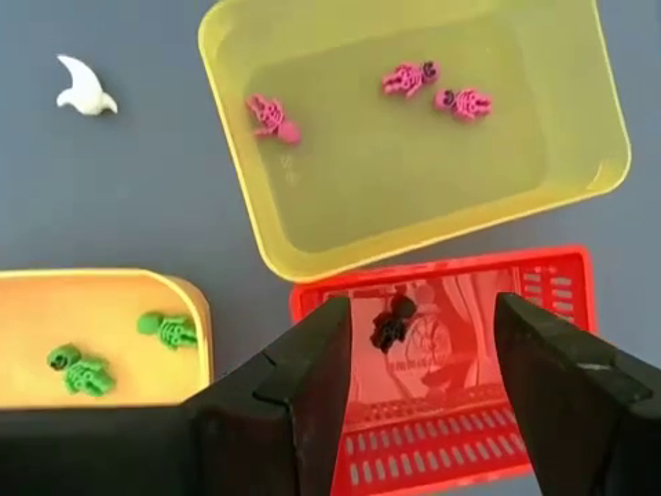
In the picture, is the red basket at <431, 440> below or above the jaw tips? below
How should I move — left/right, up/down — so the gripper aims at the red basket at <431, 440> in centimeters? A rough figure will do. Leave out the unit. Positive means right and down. (+2, +14)
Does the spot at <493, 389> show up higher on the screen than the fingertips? no
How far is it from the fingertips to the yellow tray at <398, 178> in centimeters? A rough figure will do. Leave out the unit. 17
